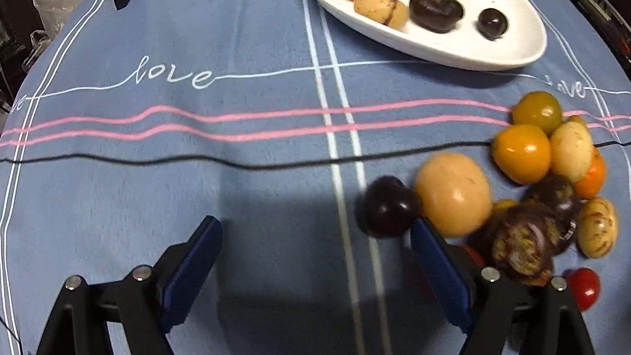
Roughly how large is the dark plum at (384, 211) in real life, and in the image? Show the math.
Actual span ≈ 3.0 cm
Opposite edges: (366, 234), (406, 186)
Span in the image = √((406 − 366)² + (234 − 186)²) = 62 px
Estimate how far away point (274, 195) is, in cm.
14.0
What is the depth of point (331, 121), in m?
0.16
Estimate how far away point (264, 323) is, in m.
0.11
